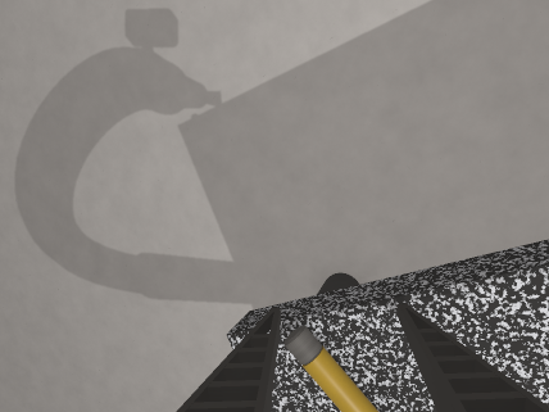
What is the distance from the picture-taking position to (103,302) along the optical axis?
1.119m

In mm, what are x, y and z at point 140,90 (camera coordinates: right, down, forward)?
(-310, -269, 924)

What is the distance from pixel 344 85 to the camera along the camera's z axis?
2.425 feet

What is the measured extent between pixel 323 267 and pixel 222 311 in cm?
31.2

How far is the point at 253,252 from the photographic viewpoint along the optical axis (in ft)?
2.932

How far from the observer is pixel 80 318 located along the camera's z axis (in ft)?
3.843

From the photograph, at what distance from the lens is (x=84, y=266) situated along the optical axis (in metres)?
1.117

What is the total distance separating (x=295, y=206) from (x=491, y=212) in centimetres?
40.3

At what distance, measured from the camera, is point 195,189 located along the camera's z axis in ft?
3.019

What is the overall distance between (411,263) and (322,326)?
662mm

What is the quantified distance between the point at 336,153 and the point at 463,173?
0.254m

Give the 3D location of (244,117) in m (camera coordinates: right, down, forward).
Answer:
(-0.062, -0.193, 0.835)

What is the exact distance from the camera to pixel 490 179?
26.18 inches

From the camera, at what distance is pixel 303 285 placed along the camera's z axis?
86.0 cm

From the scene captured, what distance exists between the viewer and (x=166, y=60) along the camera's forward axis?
2.893 feet

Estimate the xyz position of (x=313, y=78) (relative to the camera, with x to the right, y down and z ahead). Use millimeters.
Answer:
(83, -256, 761)
